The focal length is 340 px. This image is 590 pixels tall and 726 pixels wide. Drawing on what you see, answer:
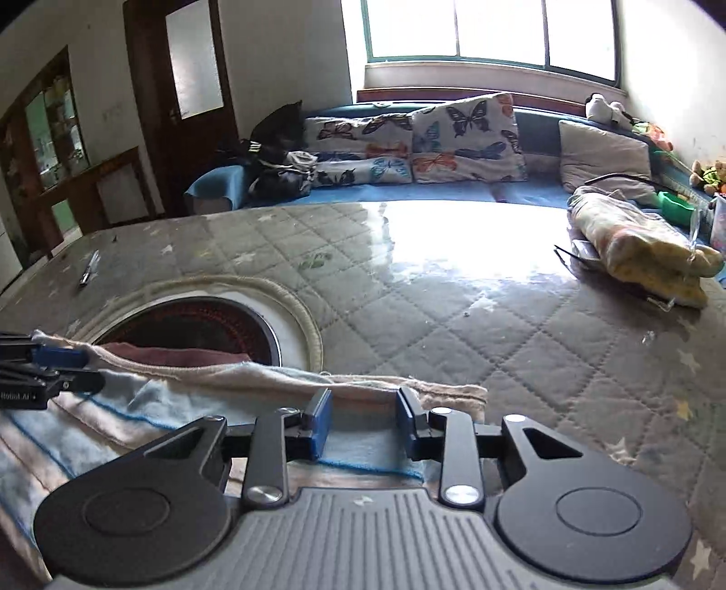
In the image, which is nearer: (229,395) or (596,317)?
(229,395)

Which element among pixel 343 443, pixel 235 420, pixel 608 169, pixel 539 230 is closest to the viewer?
pixel 343 443

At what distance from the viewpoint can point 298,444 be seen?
9.3cm

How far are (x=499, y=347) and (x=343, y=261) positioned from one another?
0.563 feet

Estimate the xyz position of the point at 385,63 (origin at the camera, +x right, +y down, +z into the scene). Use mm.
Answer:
(162, -1794, 1924)

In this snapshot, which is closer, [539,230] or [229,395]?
[229,395]

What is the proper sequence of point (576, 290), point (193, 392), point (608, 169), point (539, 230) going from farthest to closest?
point (608, 169)
point (539, 230)
point (576, 290)
point (193, 392)

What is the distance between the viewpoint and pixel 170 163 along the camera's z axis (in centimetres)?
219.4

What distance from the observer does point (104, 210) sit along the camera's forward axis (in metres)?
2.321

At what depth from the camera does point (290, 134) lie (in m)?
1.606

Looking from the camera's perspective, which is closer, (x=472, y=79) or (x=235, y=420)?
(x=235, y=420)

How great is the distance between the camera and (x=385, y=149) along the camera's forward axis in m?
1.550

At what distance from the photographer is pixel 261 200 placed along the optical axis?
1.400 metres

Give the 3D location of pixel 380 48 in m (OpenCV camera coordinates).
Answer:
(0.133, -2.004, 1.956)

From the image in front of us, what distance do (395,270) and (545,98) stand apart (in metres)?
2.191

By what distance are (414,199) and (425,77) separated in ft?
4.480

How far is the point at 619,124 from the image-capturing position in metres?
1.279

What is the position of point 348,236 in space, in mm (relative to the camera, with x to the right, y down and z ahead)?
(-16, -87, 367)

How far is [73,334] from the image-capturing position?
279 millimetres

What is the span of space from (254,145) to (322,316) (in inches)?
57.91

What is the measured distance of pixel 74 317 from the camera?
12.01 inches

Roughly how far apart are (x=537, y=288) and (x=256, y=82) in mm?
2101

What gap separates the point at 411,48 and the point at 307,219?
243.5cm
